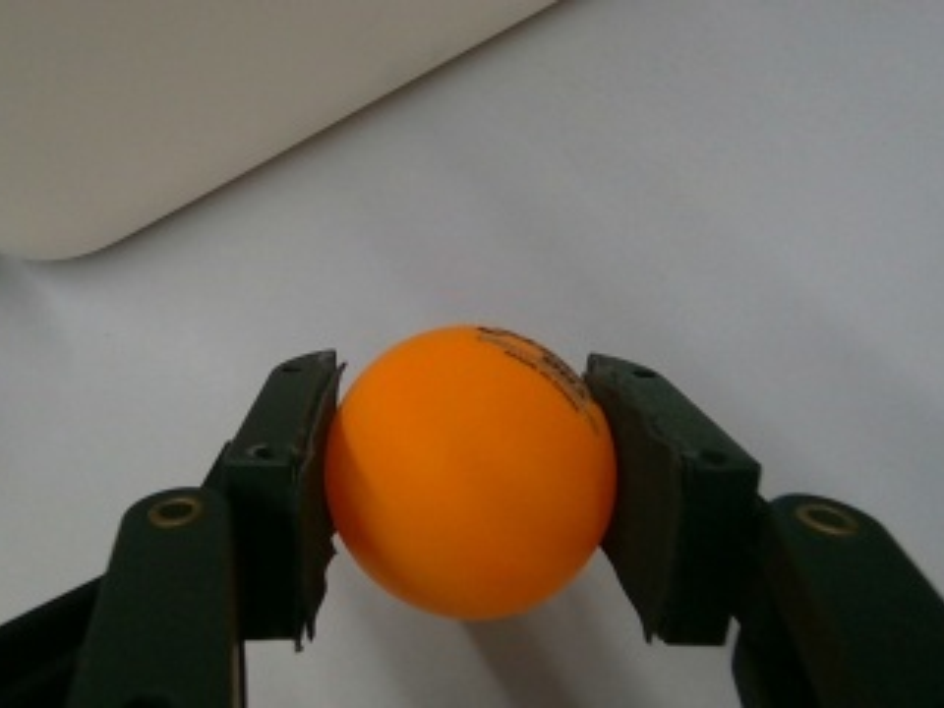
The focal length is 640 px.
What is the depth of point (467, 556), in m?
0.07
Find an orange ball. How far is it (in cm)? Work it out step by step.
Pixel: (467, 470)
Endpoints: (363, 370), (572, 579)
Size in pixels = √((572 − 363)² + (579 − 370)²) = 296 px
True size ≈ 3.2 cm
Distance = focal length × true size ÷ size in pixels = 640 × 3.2 ÷ 296 = 6.9 cm
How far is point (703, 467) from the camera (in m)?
0.06
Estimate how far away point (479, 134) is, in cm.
18.4
